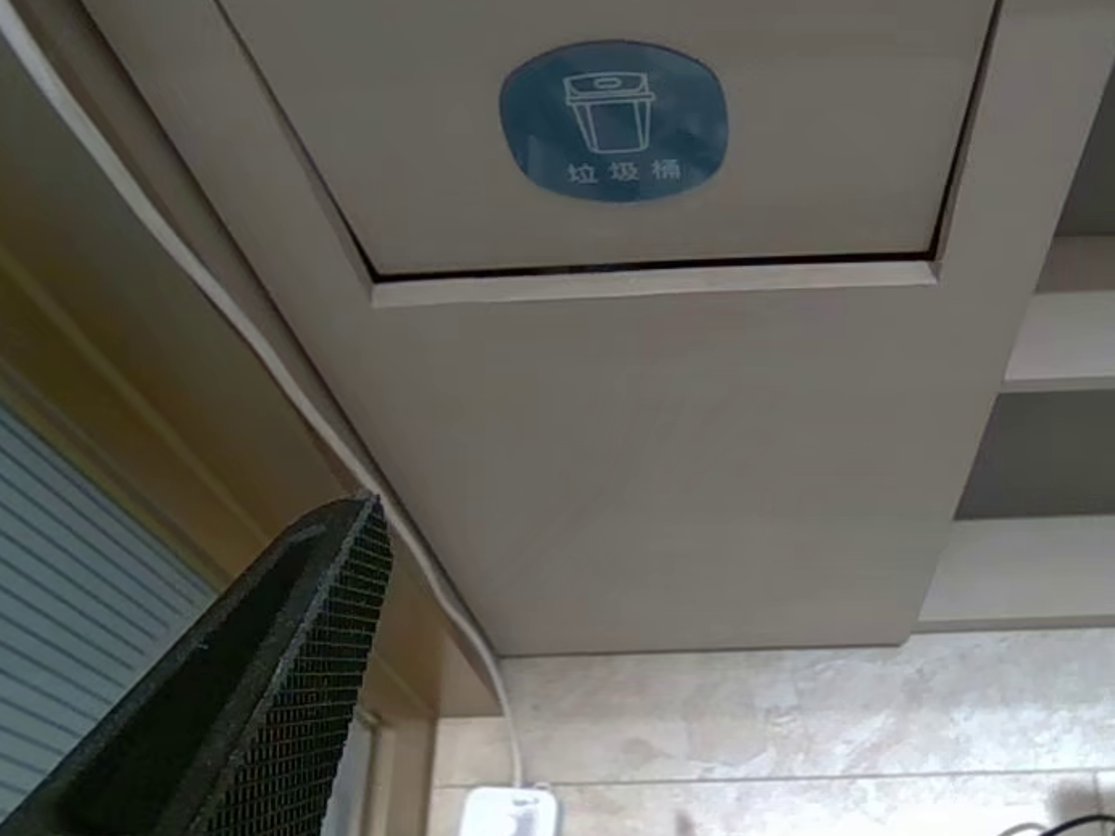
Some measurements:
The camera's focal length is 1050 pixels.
What's the sticker at (608, 105)'s width? Reply in plain English. -> Best guess: 0.096 metres.
Which sits in front relative to the camera, the power strip at (508, 830) or the sticker at (608, 105)? Reply in plain English. -> The sticker is in front.
